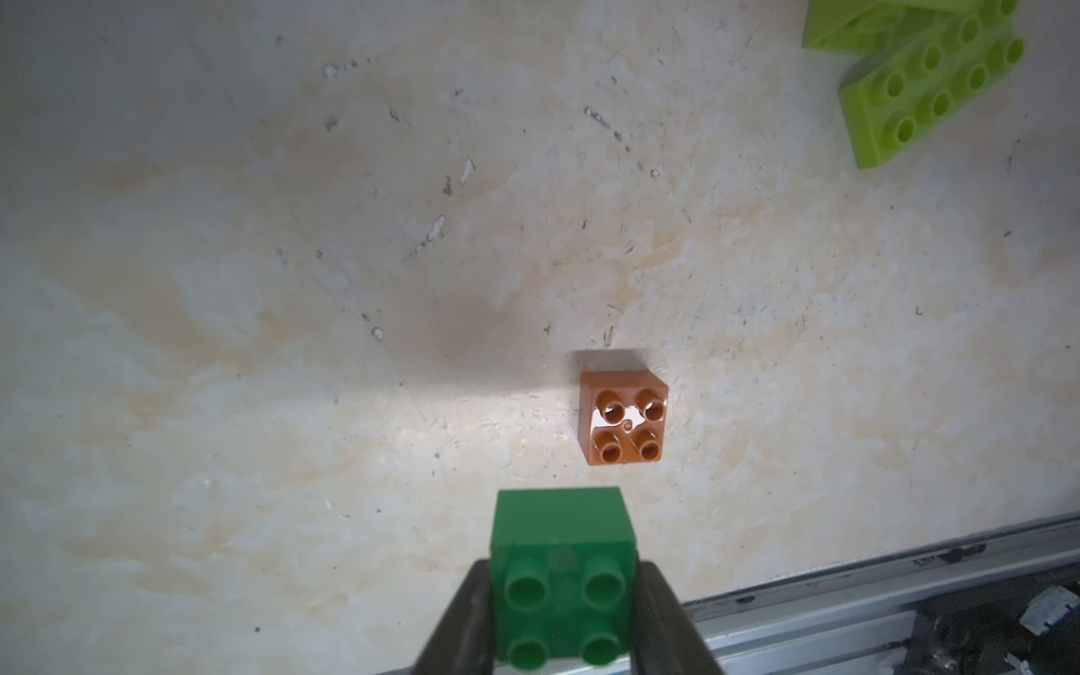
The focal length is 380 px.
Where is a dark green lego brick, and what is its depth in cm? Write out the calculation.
Location: (564, 547)
Edges: (492, 580), (634, 576)
Span in pixels = sqrt((634 - 492)**2 + (580 - 576)**2) = 142 px
Physical span ~ 3.0 cm
Distance = focal length * physical span / span in pixels = 380 * 3.0 / 142 = 8.0 cm
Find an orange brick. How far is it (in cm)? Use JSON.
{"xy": [624, 397], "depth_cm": 14.4}
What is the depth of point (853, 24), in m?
0.13
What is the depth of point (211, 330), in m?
0.13
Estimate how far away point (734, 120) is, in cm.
14.0
